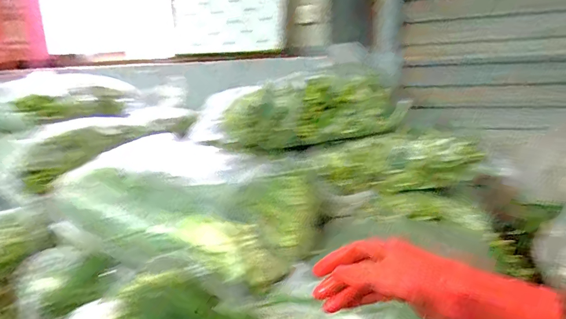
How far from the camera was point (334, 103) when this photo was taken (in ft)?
3.570

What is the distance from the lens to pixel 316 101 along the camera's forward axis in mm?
1113

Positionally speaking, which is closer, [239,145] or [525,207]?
[525,207]

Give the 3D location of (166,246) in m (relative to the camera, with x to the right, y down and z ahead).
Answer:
(-0.235, 0.175, 0.743)

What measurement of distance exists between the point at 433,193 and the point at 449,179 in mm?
62

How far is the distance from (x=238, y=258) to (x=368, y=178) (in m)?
0.553

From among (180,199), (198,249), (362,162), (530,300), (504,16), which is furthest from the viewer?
(362,162)

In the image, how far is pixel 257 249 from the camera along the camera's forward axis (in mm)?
753

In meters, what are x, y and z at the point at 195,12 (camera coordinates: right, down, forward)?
(-0.451, -0.755, 1.895)

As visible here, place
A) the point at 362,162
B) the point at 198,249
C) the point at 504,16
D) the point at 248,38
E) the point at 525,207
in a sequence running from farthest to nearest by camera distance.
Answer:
the point at 248,38
the point at 362,162
the point at 525,207
the point at 198,249
the point at 504,16

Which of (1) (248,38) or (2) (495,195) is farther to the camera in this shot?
(1) (248,38)

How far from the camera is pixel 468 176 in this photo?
3.446ft

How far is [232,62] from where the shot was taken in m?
1.675

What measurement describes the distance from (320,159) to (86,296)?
0.722 metres

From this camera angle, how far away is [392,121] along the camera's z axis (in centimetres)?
111.8

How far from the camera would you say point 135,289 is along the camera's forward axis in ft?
1.954

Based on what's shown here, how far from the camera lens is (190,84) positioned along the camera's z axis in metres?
1.821

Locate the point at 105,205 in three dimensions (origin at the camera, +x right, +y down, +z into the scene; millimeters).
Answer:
(-414, 106, 858)

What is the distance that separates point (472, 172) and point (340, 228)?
40.5 centimetres

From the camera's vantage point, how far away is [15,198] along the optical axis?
1021 millimetres

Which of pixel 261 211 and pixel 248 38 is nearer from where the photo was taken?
pixel 261 211

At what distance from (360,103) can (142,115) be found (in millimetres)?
972

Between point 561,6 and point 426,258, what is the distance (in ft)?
0.802
